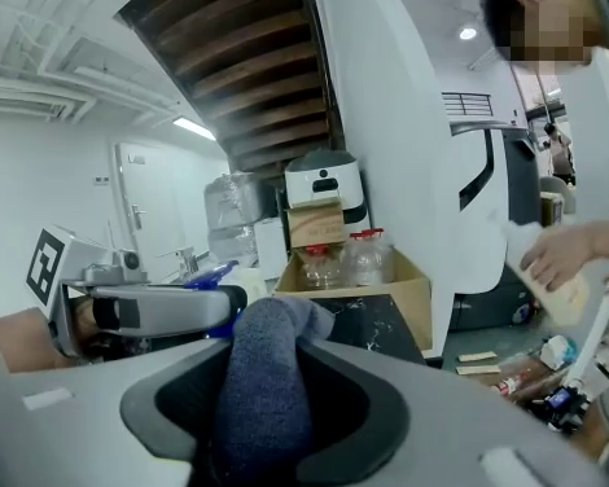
Query: Which is nearer to us in this shot, the surface at (303, 152) or the dark blue-grey cloth located at (264, 387)?
Result: Looking at the surface at (303, 152) and the dark blue-grey cloth located at (264, 387), what sits nearer the lens is the dark blue-grey cloth located at (264, 387).
Query: For this image, determine the depth of the surface at (233, 187). Give it in centimetres.
Result: The estimated depth of the surface at (233, 187) from the camera is 143.7 centimetres.
Query: How much more distant than the surface at (402, 312) is the surface at (222, 124) in centimetres?
Result: Subtracting the depth of the surface at (402, 312) from that of the surface at (222, 124) gives 117.2 centimetres.
Query: Can you see whether the surface at (425, 196) or the surface at (185, 74) is farther from the camera?
Result: Out of the surface at (425, 196) and the surface at (185, 74), the one further from the camera is the surface at (185, 74).
Query: What's the spatial distance between the dark blue-grey cloth located at (264, 387) and the surface at (222, 124) in centimetres?
Result: The segment joining the dark blue-grey cloth located at (264, 387) and the surface at (222, 124) has a length of 237.7 centimetres.
Query: The surface at (367, 126) is how far from the camera in centimetres?
Result: In this image, the depth of the surface at (367, 126) is roughly 114.1 centimetres.
Query: How far are the surface at (185, 74) and the surface at (367, 126) from each other in centimetres?
Result: The 3D distance between the surface at (185, 74) and the surface at (367, 126) comes to 156.0 centimetres.
